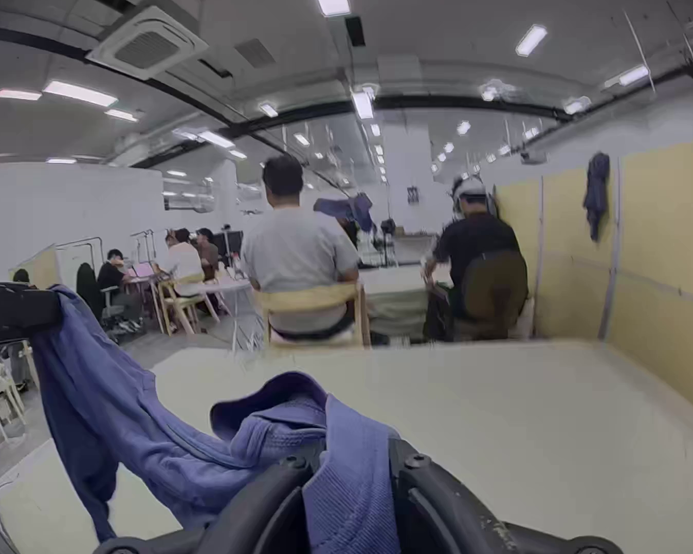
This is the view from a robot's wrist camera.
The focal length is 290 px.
Question: As seen in the photo, which lies farther from the camera: the spot at pixel (409, 274) or the spot at pixel (276, 317)?
Answer: the spot at pixel (409, 274)

Question: ok so the spot at pixel (413, 435) and the spot at pixel (292, 334), which one is further away from the camera in this shot
Answer: the spot at pixel (292, 334)

Question: The spot at pixel (391, 143) is how far from the camera? (Unit: m)
Answer: about 6.24m

Question: Which of the two, the spot at pixel (395, 82) or the spot at pixel (213, 350), is further from the camera?
Answer: the spot at pixel (395, 82)

Question: Straight-line distance, the spot at pixel (413, 435) to the spot at pixel (276, 317)? (Unit: m)
Answer: about 0.98m

Question: Length of the straight line joining the spot at pixel (409, 274) and the spot at pixel (213, 350)? (Unit: m)
Answer: about 1.87m

